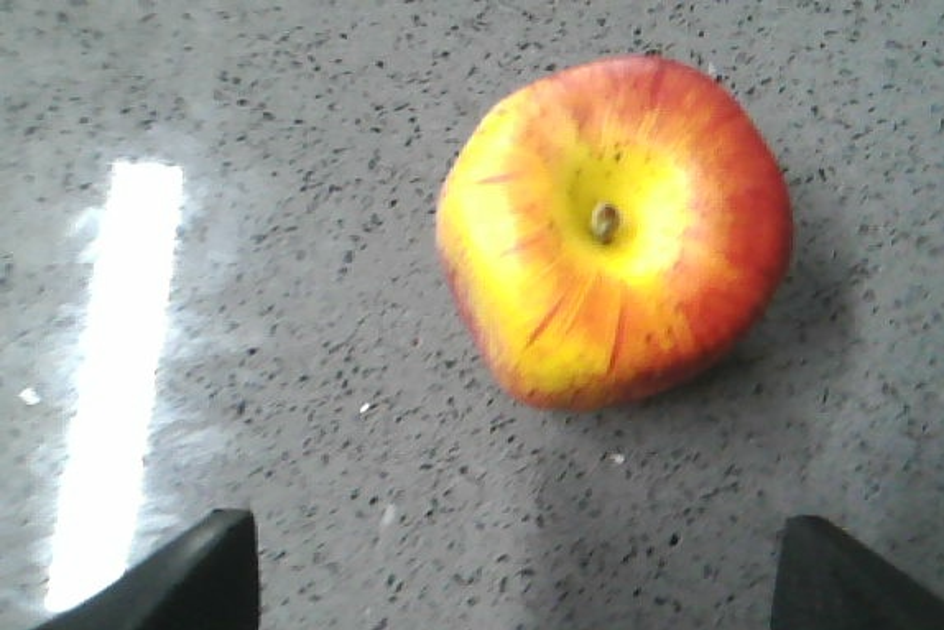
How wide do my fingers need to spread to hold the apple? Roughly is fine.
7 centimeters
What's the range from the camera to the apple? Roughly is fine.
15 centimeters
